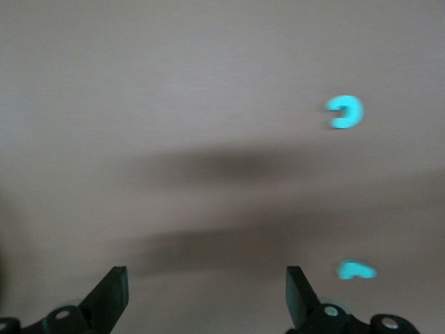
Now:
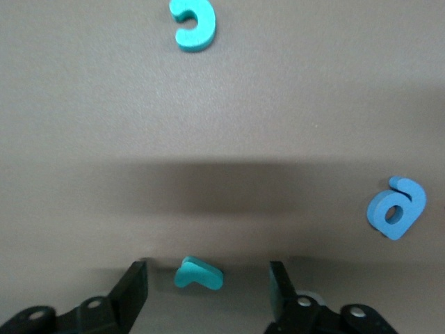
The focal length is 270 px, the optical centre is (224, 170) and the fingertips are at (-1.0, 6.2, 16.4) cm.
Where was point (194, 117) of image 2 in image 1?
[339, 168]
